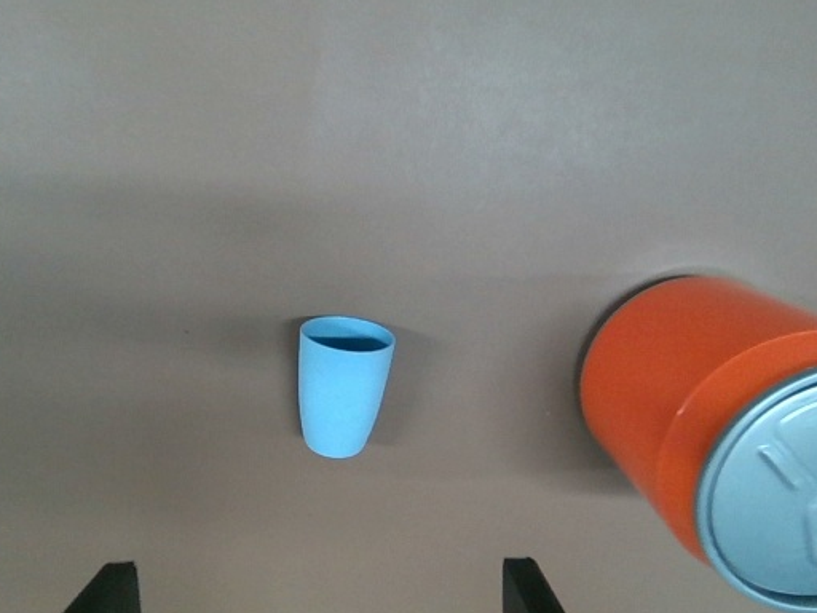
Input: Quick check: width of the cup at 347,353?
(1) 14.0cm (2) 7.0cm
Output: (2) 7.0cm
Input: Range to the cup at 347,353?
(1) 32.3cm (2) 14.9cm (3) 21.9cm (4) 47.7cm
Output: (4) 47.7cm
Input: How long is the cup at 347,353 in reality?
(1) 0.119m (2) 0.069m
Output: (1) 0.119m
